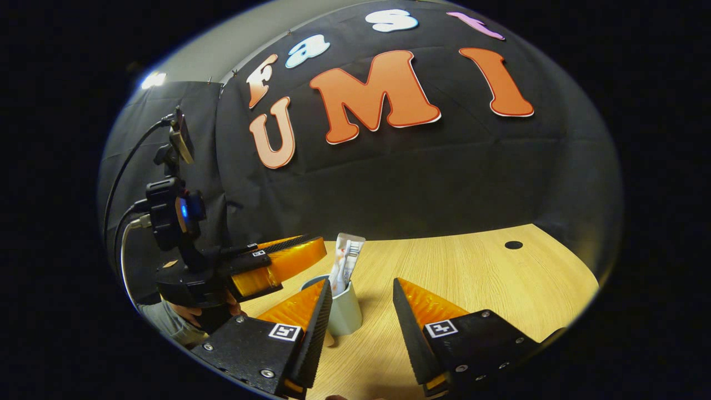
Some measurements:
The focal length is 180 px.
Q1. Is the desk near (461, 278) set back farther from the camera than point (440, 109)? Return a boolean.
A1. False

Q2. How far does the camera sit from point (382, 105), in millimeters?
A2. 418

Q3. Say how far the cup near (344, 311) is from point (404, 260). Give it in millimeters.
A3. 275

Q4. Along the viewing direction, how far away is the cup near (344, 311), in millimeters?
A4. 199

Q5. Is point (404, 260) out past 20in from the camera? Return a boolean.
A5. False

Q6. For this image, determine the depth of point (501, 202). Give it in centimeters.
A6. 39.3

